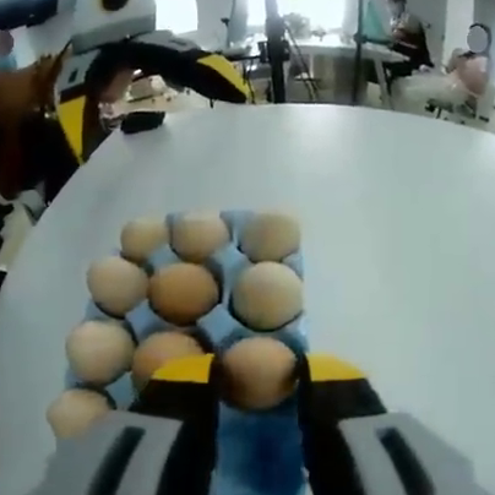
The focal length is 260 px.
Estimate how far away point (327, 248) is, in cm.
21.2
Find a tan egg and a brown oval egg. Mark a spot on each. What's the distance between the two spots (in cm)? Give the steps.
Tan egg: pixel (268, 288), depth ≈ 13.6 cm
Brown oval egg: pixel (99, 348), depth ≈ 11.2 cm
Offset across the image ≈ 9.9 cm
Depth offset = 13.6 - 11.2 = 2.4 cm
Straight-line distance = √(offset across the image² + depth offset²) = √(9.9² + 2.4²) = 10.2 cm
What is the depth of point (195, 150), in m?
0.350
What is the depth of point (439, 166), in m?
0.299
